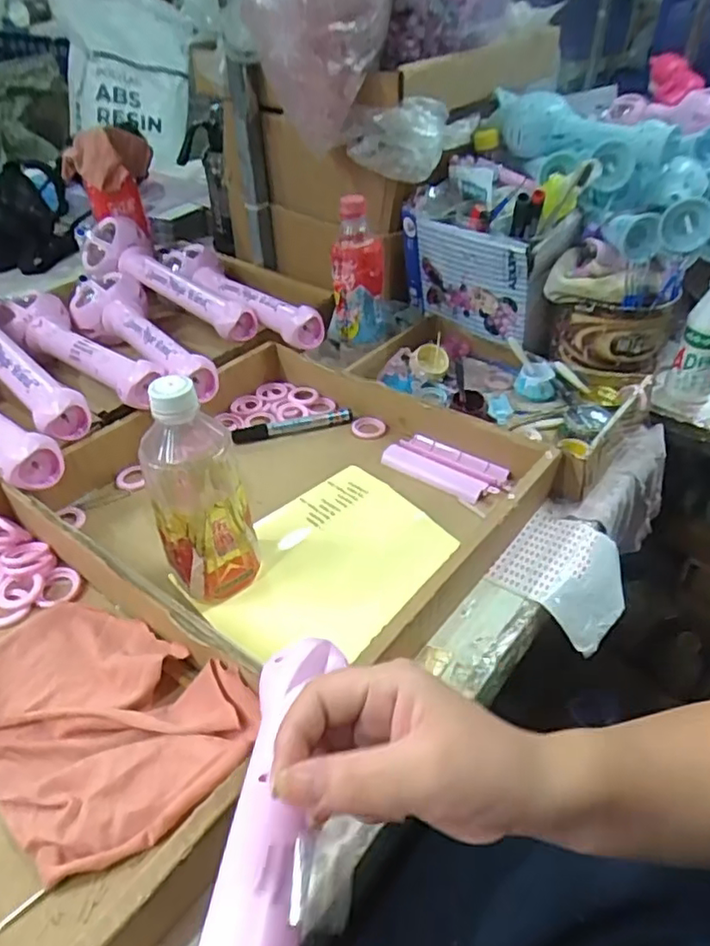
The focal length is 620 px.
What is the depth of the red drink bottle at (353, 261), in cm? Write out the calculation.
Endpoints: (357, 194), (356, 344)
True span ≈ 18.0 cm
Span in pixels = sqrt((357 - 356)^2 + (344 - 194)^2) = 150 px
Distance from the camera = focal length * true span / span in pixels = 620 * 18.0 / 150 = 74.4 cm
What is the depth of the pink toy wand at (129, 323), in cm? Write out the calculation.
Endpoints: (71, 297), (219, 384)
True span ≈ 20.8 cm
Span in pixels = sqrt((219 - 71)^2 + (384 - 297)^2) = 172 px
Distance from the camera = focal length * true span / span in pixels = 620 * 20.8 / 172 = 75.0 cm
